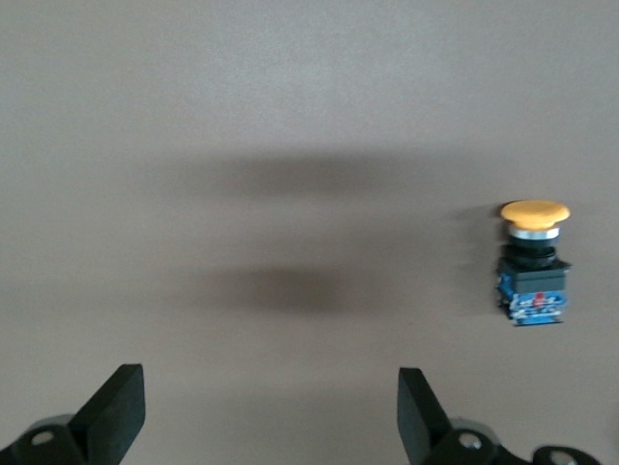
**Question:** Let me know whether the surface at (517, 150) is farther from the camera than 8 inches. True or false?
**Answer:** true

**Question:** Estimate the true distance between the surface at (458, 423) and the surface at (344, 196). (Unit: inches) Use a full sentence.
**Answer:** In the real scene, the surface at (458, 423) and the surface at (344, 196) are separated by 8.1 inches, point to point.

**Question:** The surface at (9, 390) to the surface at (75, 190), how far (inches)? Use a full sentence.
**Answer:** The distance of the surface at (9, 390) from the surface at (75, 190) is about 7.1 inches.

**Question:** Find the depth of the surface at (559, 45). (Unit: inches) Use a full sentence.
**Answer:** In camera coordinates, the surface at (559, 45) has a depth of 10.7 inches.

